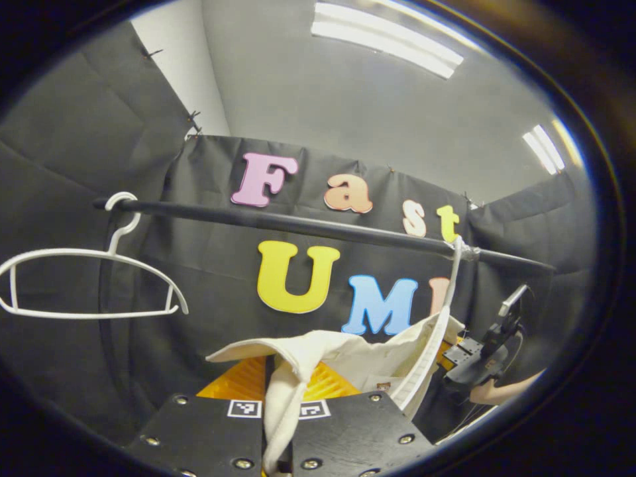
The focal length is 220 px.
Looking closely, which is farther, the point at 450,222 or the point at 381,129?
the point at 381,129

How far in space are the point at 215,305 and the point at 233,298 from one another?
0.077m

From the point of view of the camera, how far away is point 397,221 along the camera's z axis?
1017 mm

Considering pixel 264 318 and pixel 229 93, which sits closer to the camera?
pixel 264 318

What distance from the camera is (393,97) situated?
1696mm

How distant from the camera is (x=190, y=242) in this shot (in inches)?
29.56

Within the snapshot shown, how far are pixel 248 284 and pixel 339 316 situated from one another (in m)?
0.394

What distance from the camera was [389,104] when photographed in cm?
179.1

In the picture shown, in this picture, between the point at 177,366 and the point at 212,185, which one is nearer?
the point at 177,366

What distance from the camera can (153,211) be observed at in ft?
0.646

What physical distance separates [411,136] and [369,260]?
212.6 cm

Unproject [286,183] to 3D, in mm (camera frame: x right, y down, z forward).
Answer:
(-151, -311, 1020)

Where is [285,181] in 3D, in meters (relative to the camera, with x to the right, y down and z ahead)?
(-0.154, -0.328, 1.022)

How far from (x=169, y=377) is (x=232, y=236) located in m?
0.762

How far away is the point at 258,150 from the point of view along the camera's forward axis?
104.9 centimetres

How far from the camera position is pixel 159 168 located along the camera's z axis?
77.6 cm

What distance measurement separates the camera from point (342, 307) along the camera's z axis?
820 mm
